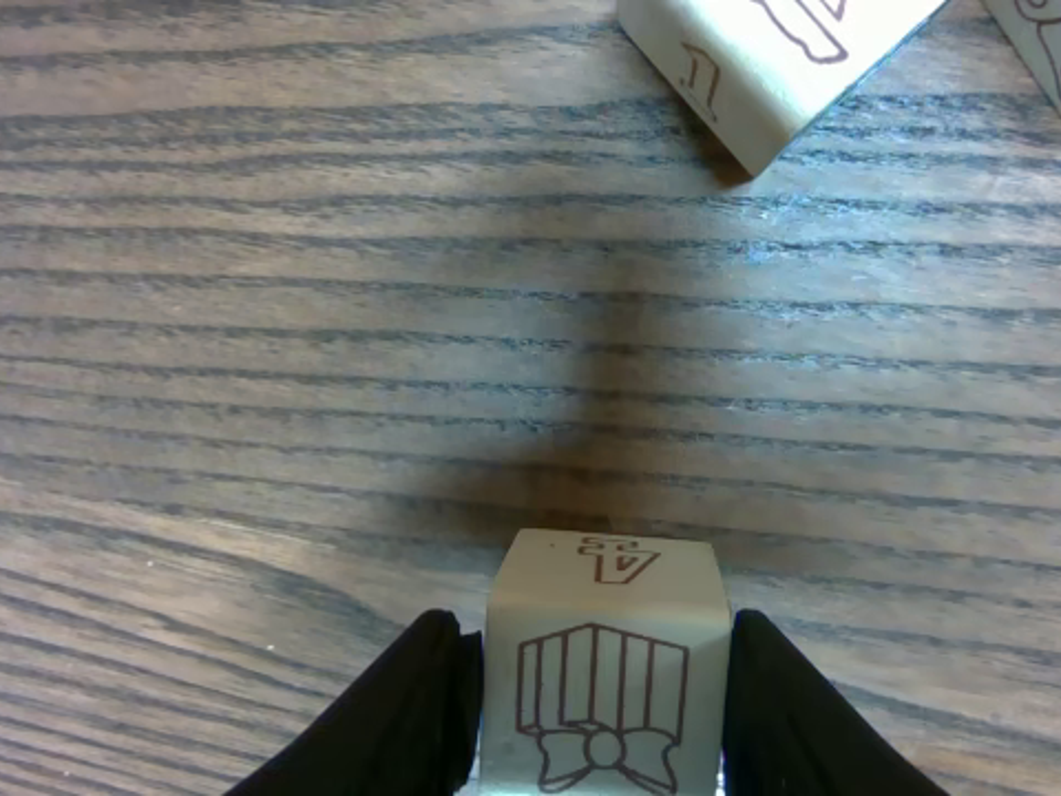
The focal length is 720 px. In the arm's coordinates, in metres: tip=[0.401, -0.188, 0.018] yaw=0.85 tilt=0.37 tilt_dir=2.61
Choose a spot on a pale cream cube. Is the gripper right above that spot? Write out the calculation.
Pale cream cube: pixel (602, 651)
Going straight down, the gripper lands at: (567, 653)
Error right in the image ~ 0.005 m
Error up in the image ~ 0.005 m
Image right, in the arm's axes = (cos(yaw), sin(yaw)) = (cos(0.85), sin(0.85)) = (0.660, 0.751)
Image up, in the arm's axes = (-sin(yaw), cos(yaw)) = (-0.751, 0.660)
Move = error right * image right + error up * image up = 0.005 * (0.660, 0.751) + 0.005 * (-0.751, 0.660) = (0.000, 0.007) m
New position = tip + move = (0.401, -0.188) + (0.000, 0.007) = (0.401, -0.181) m
Distance to move = sqrt(0.000**2 + 0.007**2) = 0.007 m
Lined up (within 0.02 m)? 0.007 < 0.02, so yes
